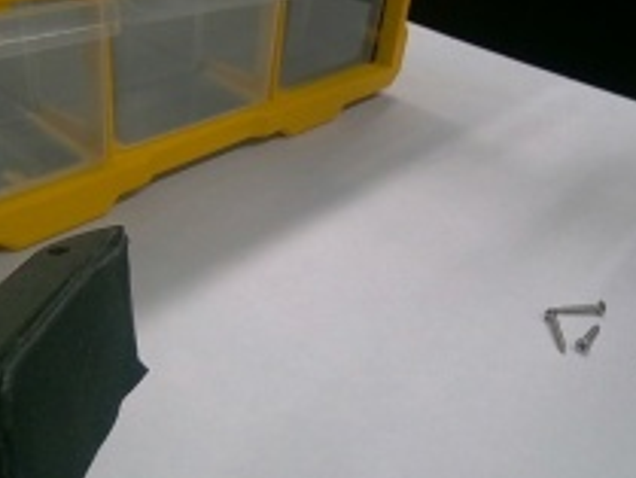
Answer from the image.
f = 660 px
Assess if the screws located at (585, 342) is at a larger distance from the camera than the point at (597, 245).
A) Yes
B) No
B
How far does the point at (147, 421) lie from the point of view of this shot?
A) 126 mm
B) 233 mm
B
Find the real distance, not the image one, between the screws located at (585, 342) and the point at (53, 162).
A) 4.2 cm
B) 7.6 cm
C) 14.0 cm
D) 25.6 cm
D
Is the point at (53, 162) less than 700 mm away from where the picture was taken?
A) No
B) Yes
B
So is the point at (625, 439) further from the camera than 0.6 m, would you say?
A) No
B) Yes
A
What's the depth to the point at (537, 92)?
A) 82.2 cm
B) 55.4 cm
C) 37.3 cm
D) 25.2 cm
B
